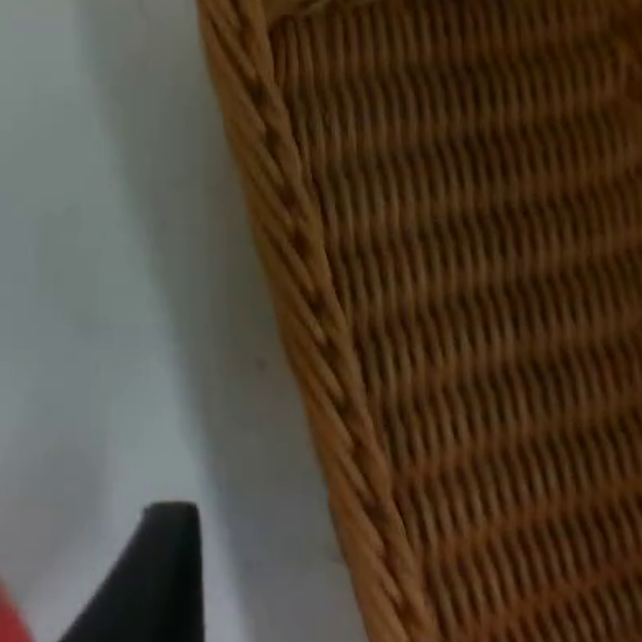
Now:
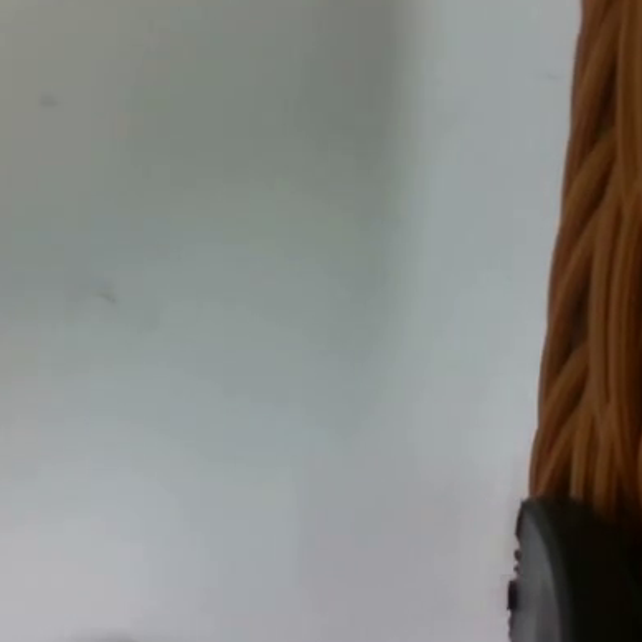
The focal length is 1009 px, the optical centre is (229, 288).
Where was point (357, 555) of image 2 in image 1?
out of view
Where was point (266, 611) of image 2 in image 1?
out of view
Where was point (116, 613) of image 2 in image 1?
out of view
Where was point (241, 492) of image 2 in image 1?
out of view
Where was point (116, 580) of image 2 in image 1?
out of view
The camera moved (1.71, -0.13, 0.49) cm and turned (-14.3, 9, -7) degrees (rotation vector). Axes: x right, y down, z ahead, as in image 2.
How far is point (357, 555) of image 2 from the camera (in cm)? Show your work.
Same point in image 1: out of view, so can't triangulate
Depth ~ 36.3 cm
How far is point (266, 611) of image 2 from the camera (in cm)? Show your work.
Same point in image 1: out of view, so can't triangulate
Depth ~ 34.7 cm
